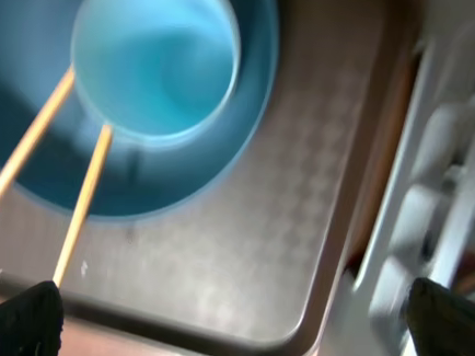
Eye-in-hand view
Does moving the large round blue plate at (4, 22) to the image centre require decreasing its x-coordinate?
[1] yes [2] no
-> [2] no
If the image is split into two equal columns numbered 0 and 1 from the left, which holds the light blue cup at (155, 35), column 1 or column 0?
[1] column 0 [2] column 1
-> [1] column 0
